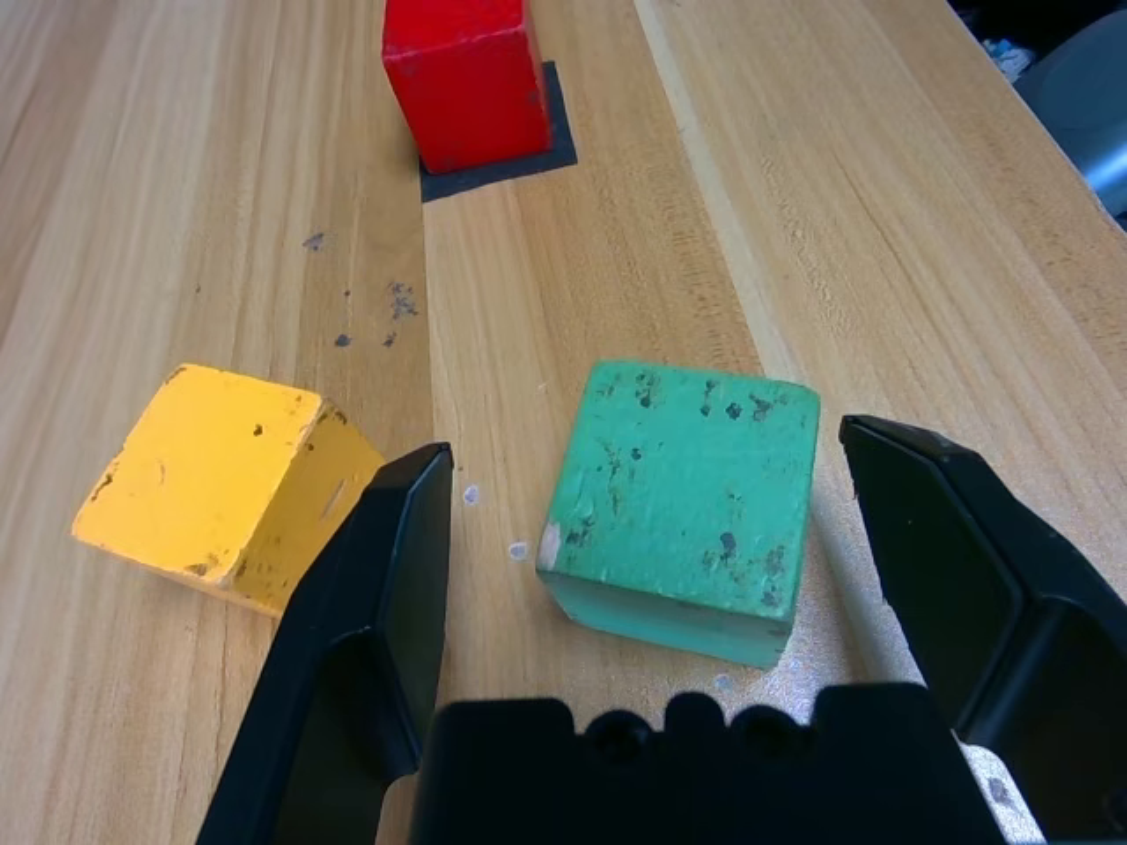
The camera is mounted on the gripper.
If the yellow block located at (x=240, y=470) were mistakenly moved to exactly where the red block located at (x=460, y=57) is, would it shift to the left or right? right
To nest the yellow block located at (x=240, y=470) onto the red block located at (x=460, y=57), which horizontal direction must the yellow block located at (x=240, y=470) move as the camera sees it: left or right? right
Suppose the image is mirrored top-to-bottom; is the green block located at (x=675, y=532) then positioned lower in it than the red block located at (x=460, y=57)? no
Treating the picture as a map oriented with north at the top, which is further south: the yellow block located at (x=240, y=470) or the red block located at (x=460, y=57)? the yellow block
